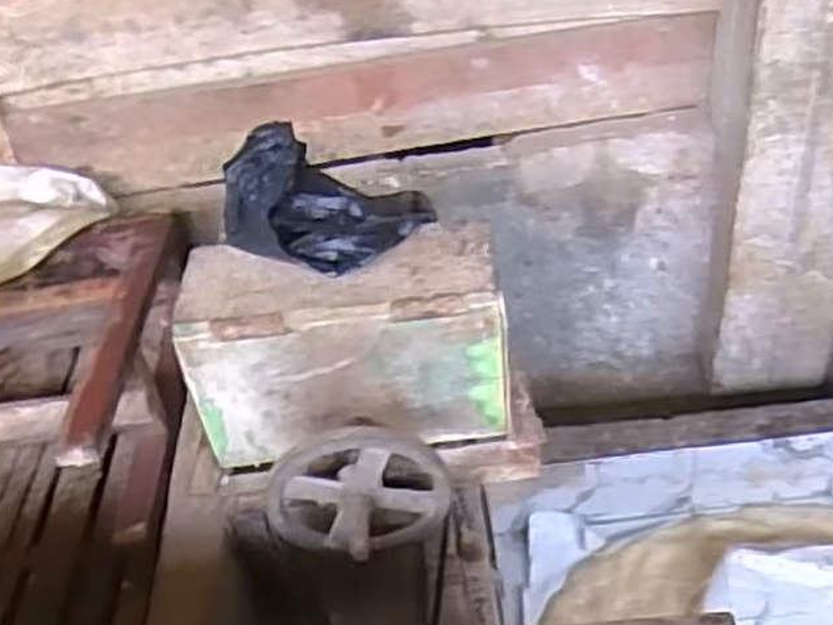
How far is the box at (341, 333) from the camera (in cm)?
108.1
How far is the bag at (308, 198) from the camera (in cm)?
106.6
